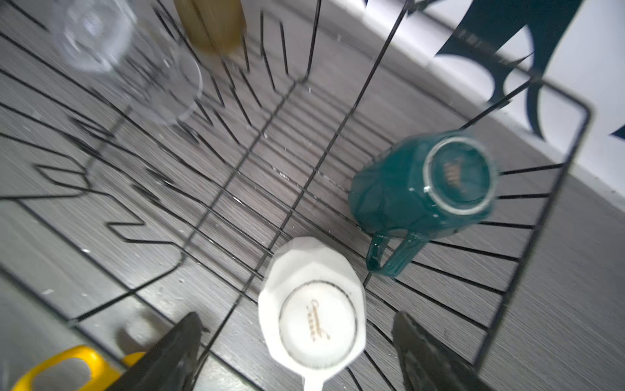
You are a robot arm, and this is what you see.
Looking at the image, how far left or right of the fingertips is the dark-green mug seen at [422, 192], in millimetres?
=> right 81 mm
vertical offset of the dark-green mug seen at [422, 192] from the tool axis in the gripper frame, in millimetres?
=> up 27 mm
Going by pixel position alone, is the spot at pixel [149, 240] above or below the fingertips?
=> above
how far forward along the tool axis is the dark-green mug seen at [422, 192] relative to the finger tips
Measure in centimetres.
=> approx. 6.4 cm
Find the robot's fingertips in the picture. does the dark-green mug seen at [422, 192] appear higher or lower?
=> higher
